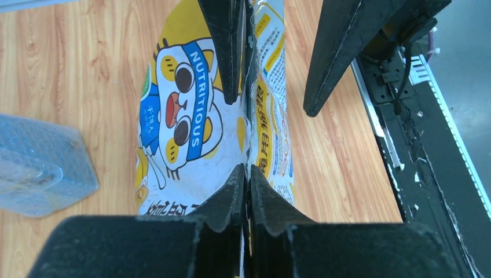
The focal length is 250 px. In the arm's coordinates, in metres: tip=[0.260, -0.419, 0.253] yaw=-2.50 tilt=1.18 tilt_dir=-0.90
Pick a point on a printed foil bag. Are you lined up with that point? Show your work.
Printed foil bag: at (193, 144)
Going straight down, the gripper lands at: (257, 198)
Gap right in the picture: about -0.047 m
Gap up in the picture: about 0.029 m
Picture right, in the arm's axes = (cos(yaw), sin(yaw)) = (cos(-2.50), sin(-2.50)) = (-0.801, -0.598)
Picture up, in the arm's axes = (-sin(yaw), cos(yaw)) = (0.598, -0.801)
Move = gap right * picture right + gap up * picture up = -0.047 * (-0.801, -0.598) + 0.029 * (0.598, -0.801) = (0.055, 0.005) m
Target = tip + move = (0.260, -0.419) + (0.055, 0.005) = (0.315, -0.414) m
Distance to move = sqrt(0.055^2 + 0.005^2) = 0.055 m
Lined up (within 0.02 m)? 0.055 >= 0.02, so no
